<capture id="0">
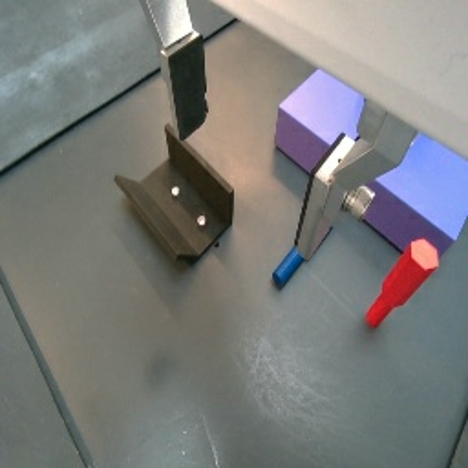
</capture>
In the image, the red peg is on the right.
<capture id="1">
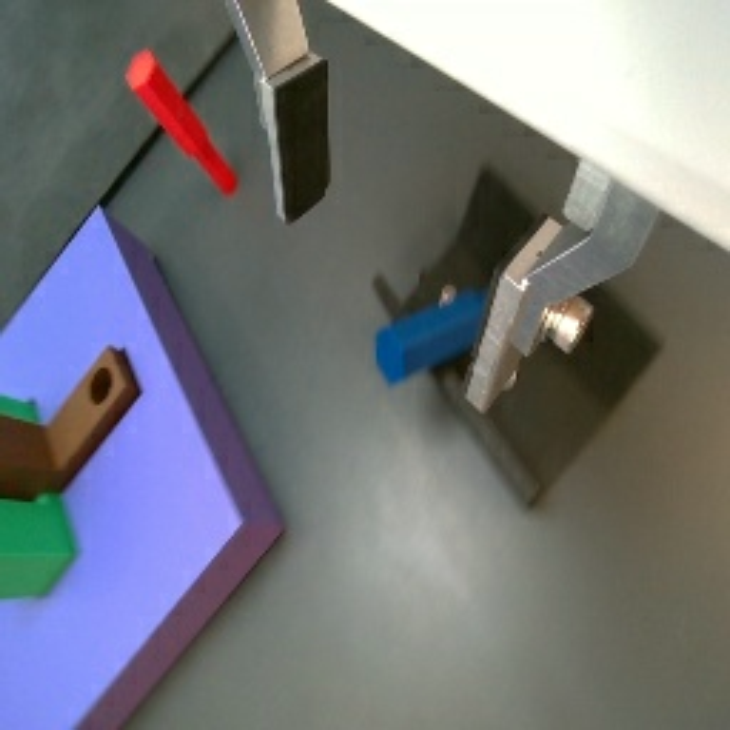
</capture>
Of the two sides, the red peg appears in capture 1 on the left.
